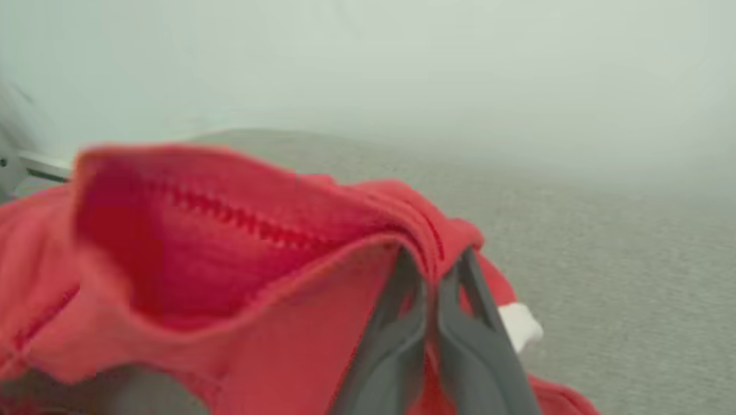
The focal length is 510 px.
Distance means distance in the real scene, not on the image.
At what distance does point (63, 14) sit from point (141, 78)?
3.70 inches

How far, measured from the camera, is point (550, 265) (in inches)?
9.83

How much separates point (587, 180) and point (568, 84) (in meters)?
0.097

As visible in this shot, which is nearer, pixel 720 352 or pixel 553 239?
pixel 720 352

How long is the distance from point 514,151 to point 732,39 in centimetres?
18.7

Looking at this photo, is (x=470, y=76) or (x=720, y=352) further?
(x=470, y=76)

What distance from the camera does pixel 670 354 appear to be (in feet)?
0.681

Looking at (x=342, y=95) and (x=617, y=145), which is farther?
(x=342, y=95)

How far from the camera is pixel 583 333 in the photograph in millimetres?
219

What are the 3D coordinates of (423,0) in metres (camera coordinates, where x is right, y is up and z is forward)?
(0.043, 0.161, 0.389)

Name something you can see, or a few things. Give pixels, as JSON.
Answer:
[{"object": "red garment", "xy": [179, 256]}]

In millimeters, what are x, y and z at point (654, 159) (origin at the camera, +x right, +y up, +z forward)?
(241, 40, 402)

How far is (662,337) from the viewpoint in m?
0.213

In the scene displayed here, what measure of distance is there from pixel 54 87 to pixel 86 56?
3.55 inches

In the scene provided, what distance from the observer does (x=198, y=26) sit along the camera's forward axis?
0.488 meters

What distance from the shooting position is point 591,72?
37.4cm

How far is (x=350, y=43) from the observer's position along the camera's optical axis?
1.438 feet

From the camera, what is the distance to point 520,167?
456 mm
